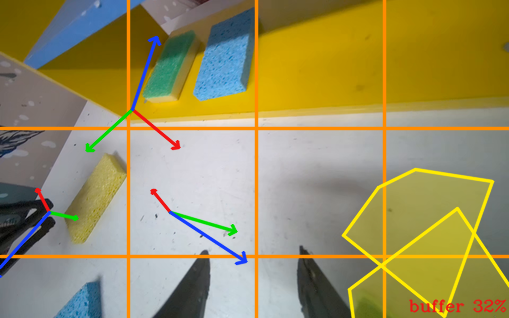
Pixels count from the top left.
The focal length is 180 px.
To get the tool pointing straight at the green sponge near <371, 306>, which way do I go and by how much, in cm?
right by 7.0 centimetres, then down by 3.2 centimetres

